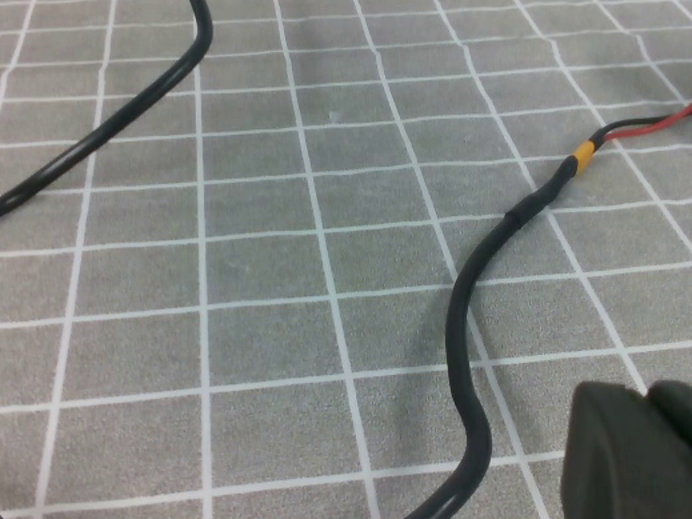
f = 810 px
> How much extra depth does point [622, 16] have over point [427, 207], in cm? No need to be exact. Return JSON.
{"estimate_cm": 12}
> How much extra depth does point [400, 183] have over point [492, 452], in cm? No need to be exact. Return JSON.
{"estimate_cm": 10}
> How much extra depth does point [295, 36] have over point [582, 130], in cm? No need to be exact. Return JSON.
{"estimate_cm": 8}
